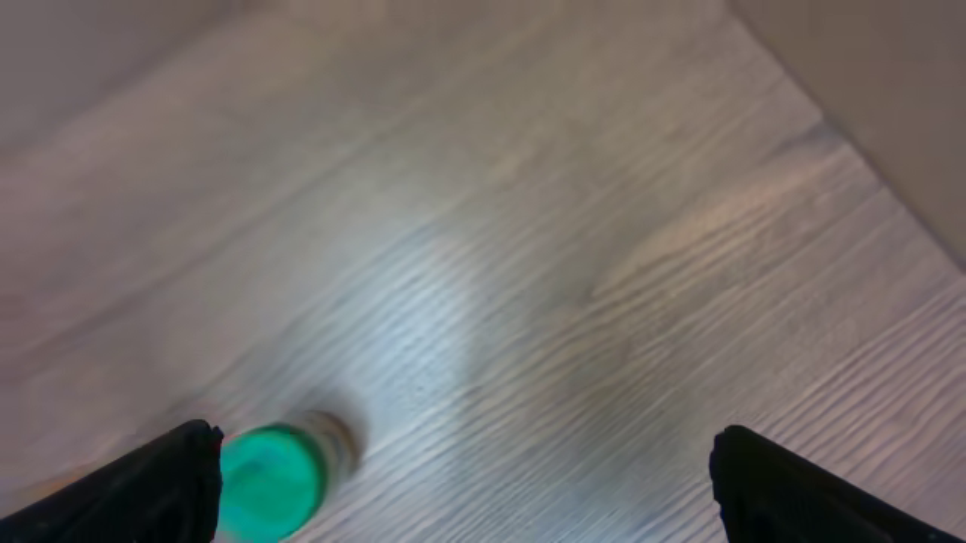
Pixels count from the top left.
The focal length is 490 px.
left or right of the jaws: the jar at pixel (272, 481)
left
How far must I push the gripper forward so the fingertips line up with the jar at pixel (272, 481) in centimetres? A rough figure will do. Number only.
14
quick one: wrist camera frame, up or down for the fingers to point at the jar at pixel (272, 481)
down
